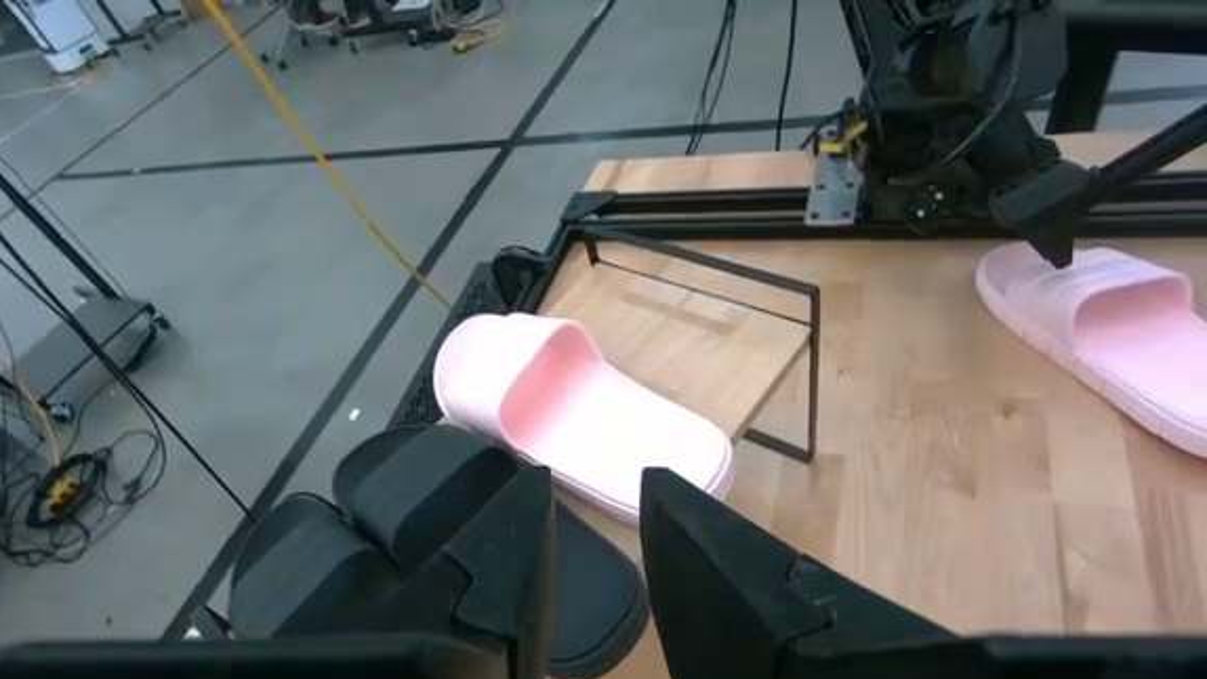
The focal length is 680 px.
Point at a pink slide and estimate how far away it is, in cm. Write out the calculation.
Location: (1102, 314)
Opposite edges: (1079, 377), (1158, 268)
Size in the image = sqrt((1158 - 1079)^2 + (377 - 268)^2) = 135 px
Actual size: about 10.7 cm
Distance = focal length * actual size / size in the image = 680 * 10.7 / 135 = 53.9 cm
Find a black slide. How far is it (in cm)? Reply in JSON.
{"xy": [423, 474], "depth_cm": 41.8}
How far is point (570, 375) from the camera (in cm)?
46.5
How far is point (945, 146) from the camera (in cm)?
54.5
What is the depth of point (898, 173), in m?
0.647
